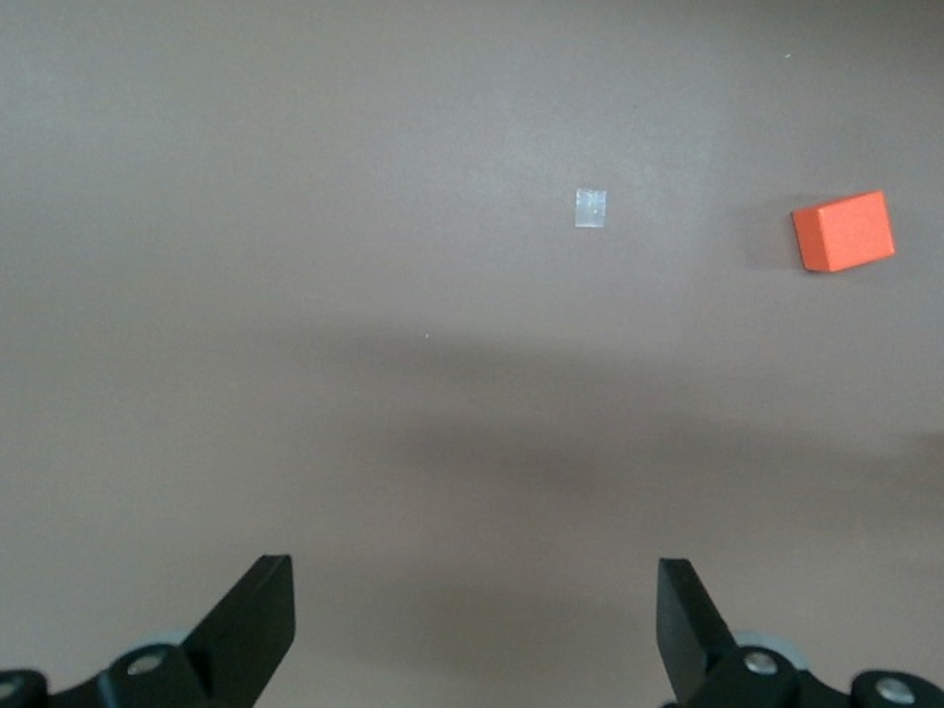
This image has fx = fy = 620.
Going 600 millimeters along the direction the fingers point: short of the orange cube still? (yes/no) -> No.
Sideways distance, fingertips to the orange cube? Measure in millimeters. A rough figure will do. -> That's 251 millimeters to the right.
